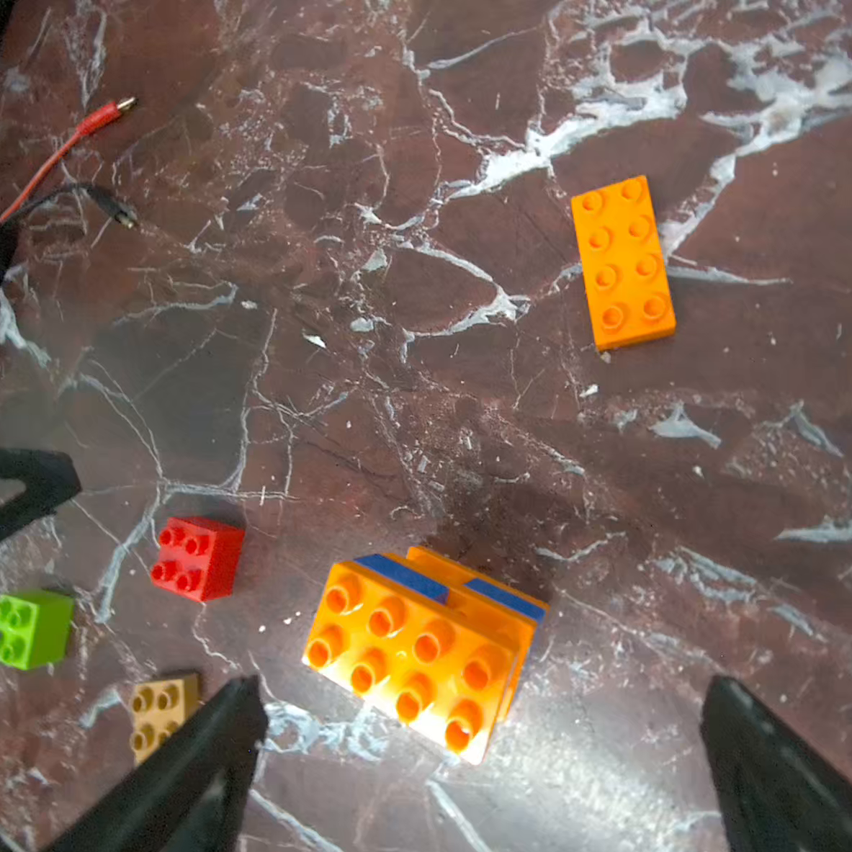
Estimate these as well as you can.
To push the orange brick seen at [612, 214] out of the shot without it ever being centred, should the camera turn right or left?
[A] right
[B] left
[B]
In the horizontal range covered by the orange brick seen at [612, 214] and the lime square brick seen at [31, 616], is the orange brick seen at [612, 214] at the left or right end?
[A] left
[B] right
[B]
